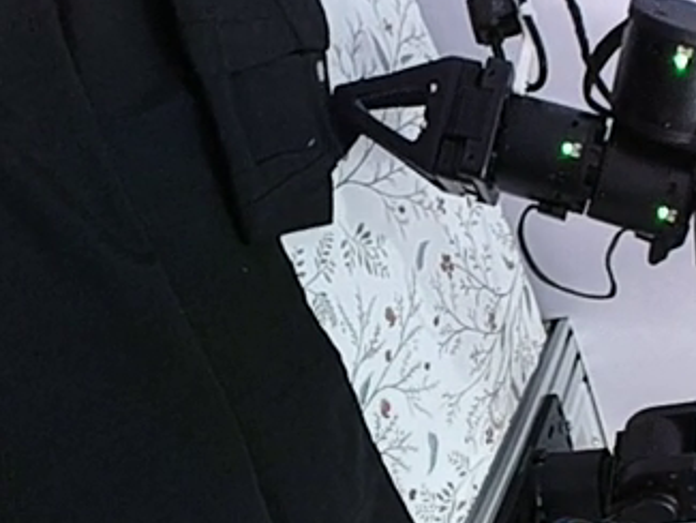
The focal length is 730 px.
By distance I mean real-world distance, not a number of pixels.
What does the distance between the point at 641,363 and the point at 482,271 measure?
0.861 ft

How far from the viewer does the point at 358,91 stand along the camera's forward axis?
1.343ft

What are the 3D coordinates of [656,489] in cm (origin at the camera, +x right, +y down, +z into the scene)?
(22.4, 15.6, 47.5)

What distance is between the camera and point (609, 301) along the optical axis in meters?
0.69

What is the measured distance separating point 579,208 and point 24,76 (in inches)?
10.87

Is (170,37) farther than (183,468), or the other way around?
(170,37)

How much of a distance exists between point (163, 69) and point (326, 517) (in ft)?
0.73

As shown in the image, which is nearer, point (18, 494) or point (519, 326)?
point (18, 494)

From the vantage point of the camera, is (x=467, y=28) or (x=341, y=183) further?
(x=467, y=28)

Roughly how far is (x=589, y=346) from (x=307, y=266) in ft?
1.48

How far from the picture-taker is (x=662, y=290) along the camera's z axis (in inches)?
26.15

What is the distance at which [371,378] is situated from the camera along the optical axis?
407 mm

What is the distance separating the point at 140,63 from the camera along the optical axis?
300mm

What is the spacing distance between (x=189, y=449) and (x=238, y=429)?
0.03 metres

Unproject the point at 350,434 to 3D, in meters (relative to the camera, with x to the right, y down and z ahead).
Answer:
(0.002, 0.087, 0.364)

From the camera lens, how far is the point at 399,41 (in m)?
0.55

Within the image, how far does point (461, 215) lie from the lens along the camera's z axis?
560mm

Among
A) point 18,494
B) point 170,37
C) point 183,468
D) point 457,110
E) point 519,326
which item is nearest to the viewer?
point 18,494

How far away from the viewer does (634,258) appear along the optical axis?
2.172 feet

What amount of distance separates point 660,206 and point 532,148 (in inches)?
2.88

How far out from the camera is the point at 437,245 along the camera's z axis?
51.5 centimetres

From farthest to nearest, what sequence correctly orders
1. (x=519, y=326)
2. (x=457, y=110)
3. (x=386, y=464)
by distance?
1. (x=519, y=326)
2. (x=386, y=464)
3. (x=457, y=110)

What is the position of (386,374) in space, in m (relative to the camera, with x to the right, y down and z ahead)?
(0.023, 0.065, 0.421)
